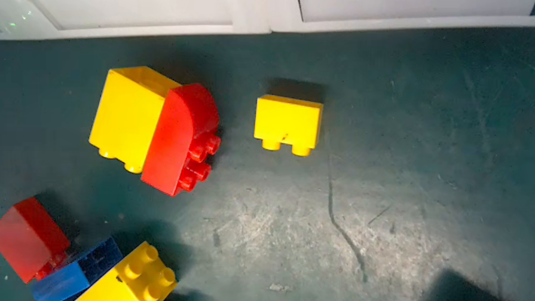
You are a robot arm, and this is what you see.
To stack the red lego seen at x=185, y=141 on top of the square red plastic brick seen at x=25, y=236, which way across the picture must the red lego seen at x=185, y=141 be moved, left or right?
left
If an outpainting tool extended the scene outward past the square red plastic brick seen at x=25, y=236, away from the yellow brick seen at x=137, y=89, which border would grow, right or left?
left
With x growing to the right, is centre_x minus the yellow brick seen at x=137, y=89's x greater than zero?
yes
